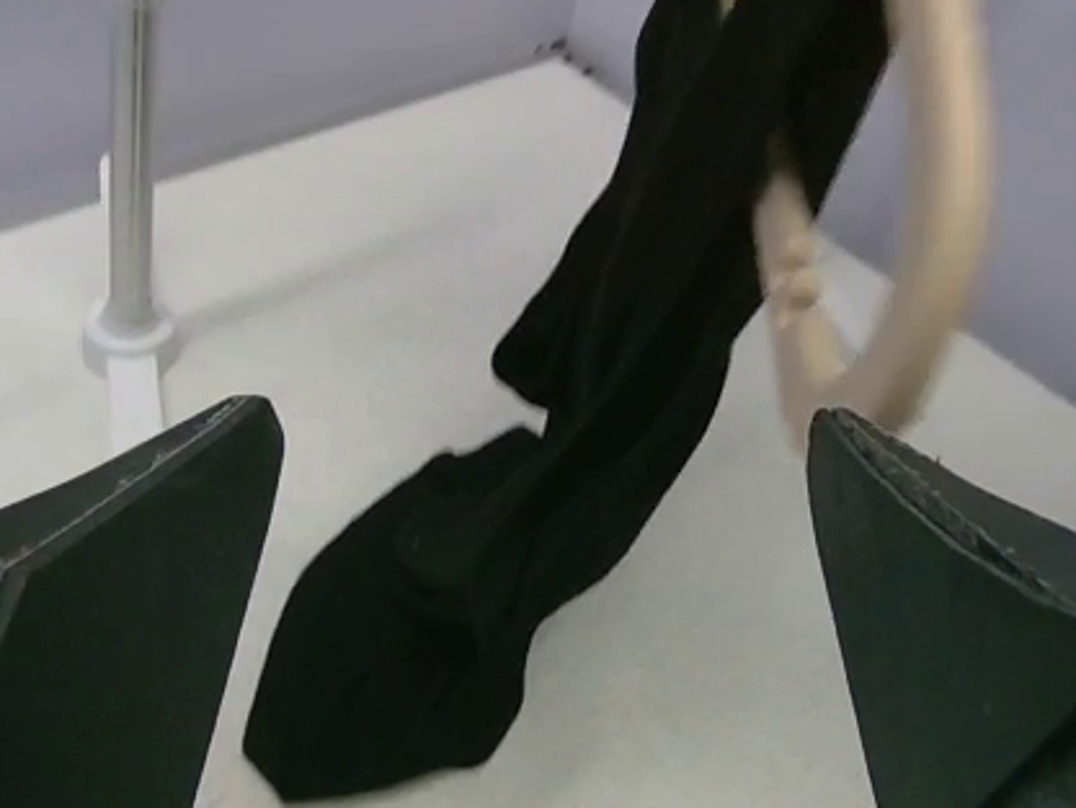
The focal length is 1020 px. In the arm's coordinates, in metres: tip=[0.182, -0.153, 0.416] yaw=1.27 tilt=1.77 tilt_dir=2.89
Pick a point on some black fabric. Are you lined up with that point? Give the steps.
Black fabric: pixel (398, 656)
Spot straight below the gripper: below the picture
Gap right in the picture ≈ -0.005 m
Gap up in the picture ≈ 0.193 m
Picture right, in the arm's axes = (cos(yaw), sin(yaw)) = (cos(1.27), sin(1.27)) = (0.296, 0.955)
Picture up, in the arm's axes = (-sin(yaw), cos(yaw)) = (-0.955, 0.296)
Move = gap right * picture right + gap up * picture up = -0.005 * (0.296, 0.955) + 0.193 * (-0.955, 0.296) = (-0.186, 0.052) m
Goal = tip + move = (0.182, -0.153) + (-0.186, 0.052) = (-0.004, -0.101) m
Distance to move = sqrt((-0.186)^2 + 0.052^2) = 0.193 m
Lined up (within 0.02 m)? 0.193 >= 0.02, so no
